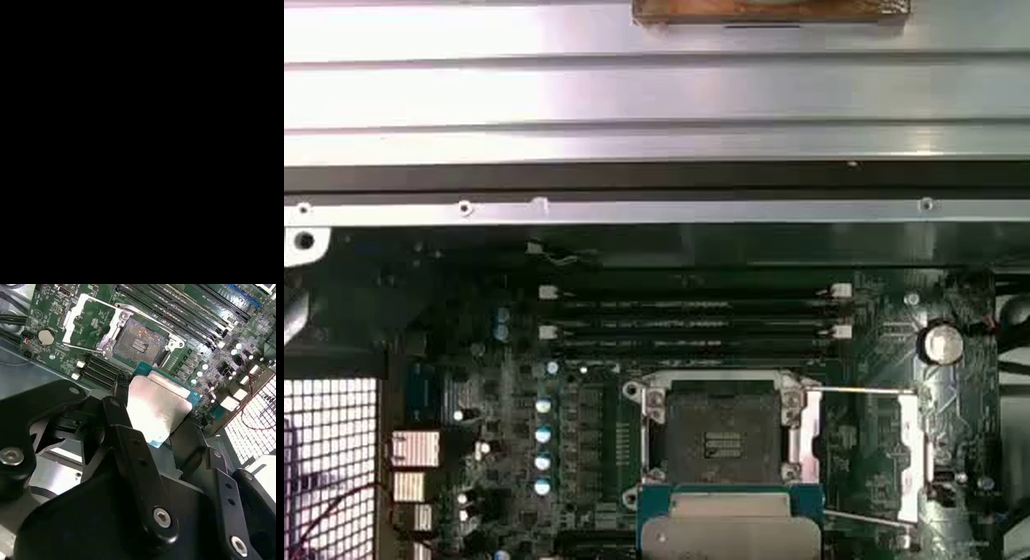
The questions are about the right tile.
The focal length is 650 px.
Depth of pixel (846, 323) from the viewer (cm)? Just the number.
31.7
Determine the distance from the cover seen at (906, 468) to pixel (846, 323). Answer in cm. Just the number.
7.5
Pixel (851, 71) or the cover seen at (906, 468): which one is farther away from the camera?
pixel (851, 71)
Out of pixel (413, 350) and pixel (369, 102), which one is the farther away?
pixel (369, 102)
